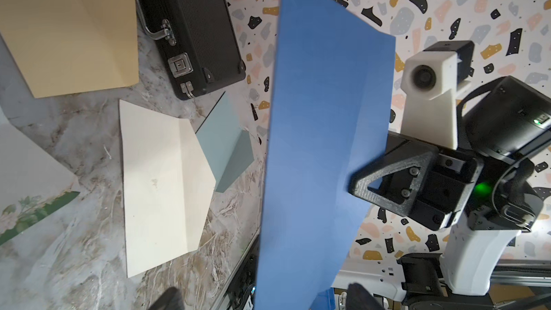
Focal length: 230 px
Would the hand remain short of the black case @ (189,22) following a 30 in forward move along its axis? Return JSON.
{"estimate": false}
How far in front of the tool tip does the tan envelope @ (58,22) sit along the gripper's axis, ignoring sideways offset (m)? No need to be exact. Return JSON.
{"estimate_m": 0.23}
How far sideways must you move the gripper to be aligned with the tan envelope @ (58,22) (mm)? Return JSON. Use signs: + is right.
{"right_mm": -225}
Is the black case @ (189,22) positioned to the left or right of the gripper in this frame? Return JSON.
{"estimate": "left"}
